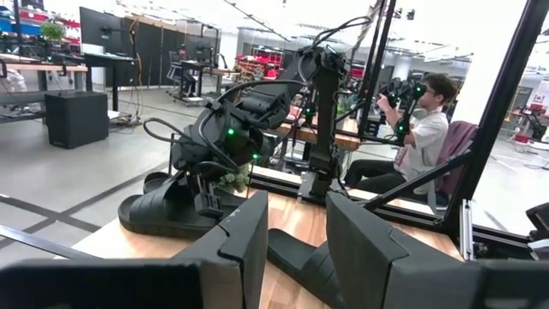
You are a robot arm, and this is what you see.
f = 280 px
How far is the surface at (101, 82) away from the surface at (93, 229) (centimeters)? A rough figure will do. 309 centimetres
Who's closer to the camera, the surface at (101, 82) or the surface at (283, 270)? Pretty sure it's the surface at (283, 270).
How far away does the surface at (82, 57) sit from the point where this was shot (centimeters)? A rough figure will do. It's about 342 centimetres away.
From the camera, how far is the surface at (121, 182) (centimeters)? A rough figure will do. It's roughly 250 centimetres from the lens.
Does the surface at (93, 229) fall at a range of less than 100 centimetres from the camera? No.
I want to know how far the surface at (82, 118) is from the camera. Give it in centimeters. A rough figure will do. Its depth is about 307 centimetres.
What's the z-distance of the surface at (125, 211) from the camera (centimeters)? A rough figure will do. I'd estimate 58 centimetres.
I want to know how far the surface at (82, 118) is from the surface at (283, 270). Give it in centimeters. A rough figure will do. That's roughly 341 centimetres.
